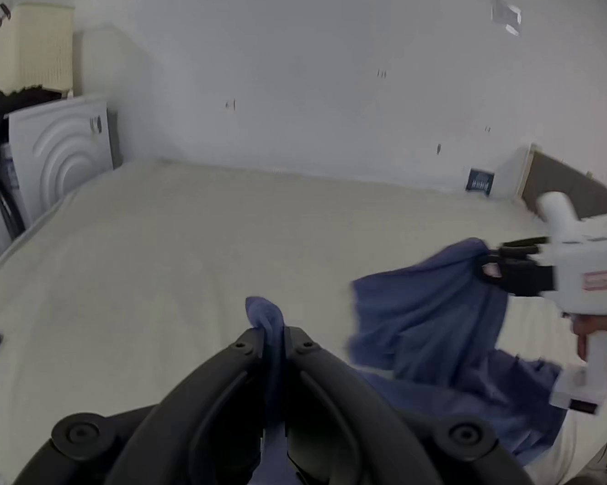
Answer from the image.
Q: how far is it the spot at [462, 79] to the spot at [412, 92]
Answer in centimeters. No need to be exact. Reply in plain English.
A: Straight line: 29 cm.
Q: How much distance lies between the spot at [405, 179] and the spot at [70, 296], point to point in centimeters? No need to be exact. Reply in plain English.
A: It's about 130 cm.
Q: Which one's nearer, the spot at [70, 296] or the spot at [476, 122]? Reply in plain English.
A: The spot at [70, 296] is nearer.
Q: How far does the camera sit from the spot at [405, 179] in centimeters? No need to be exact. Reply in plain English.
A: Estimated at 117 cm.
